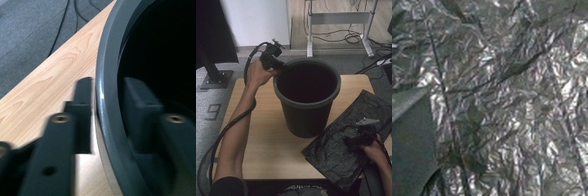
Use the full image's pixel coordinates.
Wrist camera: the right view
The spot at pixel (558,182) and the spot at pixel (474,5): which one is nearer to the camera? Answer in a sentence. The spot at pixel (558,182) is closer.
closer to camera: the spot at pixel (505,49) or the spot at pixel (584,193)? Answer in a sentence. The spot at pixel (584,193) is the nearer one.
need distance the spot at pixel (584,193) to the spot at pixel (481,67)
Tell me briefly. roughly 56 millimetres
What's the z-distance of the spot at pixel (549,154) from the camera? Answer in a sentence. I'd say 105 millimetres.
